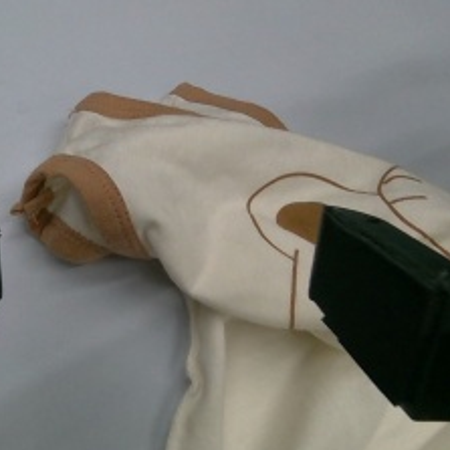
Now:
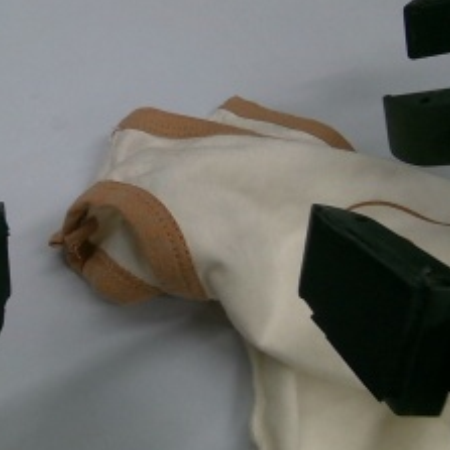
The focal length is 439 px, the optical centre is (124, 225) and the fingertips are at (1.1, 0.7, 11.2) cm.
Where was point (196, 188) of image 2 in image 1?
[138, 159]
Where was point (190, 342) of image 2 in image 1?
[135, 293]
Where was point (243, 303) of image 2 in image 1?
[176, 257]
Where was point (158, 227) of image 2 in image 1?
[101, 191]
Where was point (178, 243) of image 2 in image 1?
[119, 205]
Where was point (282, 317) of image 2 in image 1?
[213, 270]
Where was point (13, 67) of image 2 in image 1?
out of view
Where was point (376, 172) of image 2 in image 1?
[301, 148]
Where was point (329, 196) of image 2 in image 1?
[258, 168]
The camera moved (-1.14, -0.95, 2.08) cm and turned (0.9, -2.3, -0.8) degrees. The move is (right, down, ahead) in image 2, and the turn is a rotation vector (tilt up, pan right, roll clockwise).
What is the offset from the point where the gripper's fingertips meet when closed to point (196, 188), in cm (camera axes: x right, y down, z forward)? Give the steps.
Match in image 1: (138, 159)
Lens distortion: small
With the camera's turn undone = (138, 159) rotated by (-0.9, 2.3, 0.8) degrees = (156, 166)
Shift in x = 156 - 196 = -40 px
Pixels from centre = 156 - 124 = 32 px
Depth = (focal length · move right - pixels from centre · move ahead) / shift = (439 · (-1.14) - 32 · 2.08) / (-40) = (-500.46 - 66.56) / (-40) = -567.02 / (-40) = 14.2 cm
Right of the camera = (x - centre x) · depth / focal length = (196 - 124) · 14.2 / 439 = 2.3 cm
Down from the camera = (y - centre y) · depth / focal length = (188 - 225) · 14.2 / 439 = -1.2 cm
Offset = (right, down, depth) - fingertips = (2.3, -1.2, 14.2) - (1.1, 0.7, 11.2) = (1.2, -1.9, 3.0) cm
Between the fingers? no
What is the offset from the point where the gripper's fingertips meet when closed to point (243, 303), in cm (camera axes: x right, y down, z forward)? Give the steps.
Match in image 1: (176, 257)
Lens distortion: small
With the camera's turn undone = (176, 257) rotated by (-0.9, 2.3, 0.8) degrees = (194, 265)
Shift in x = 194 - 243 = -49 px
Pixels from centre = 194 - 124 = 70 px
Depth = (focal length · move right - pixels from centre · move ahead) / shift = (439 · (-1.14) - 70 · 2.08) / (-49) = (-500.46 - 145.6) / (-49) = -646.06 / (-49) = 13.2 cm
Right of the camera = (x - centre x) · depth / focal length = (243 - 124) · 13.2 / 439 = 3.6 cm
Down from the camera = (y - centre y) · depth / focal length = (303 - 225) · 13.2 / 439 = 2.3 cm
Offset = (right, down, depth) - fingertips = (3.6, 2.3, 13.2) - (1.1, 0.7, 11.2) = (2.5, 1.6, 2.0) cm
Between the fingers? no
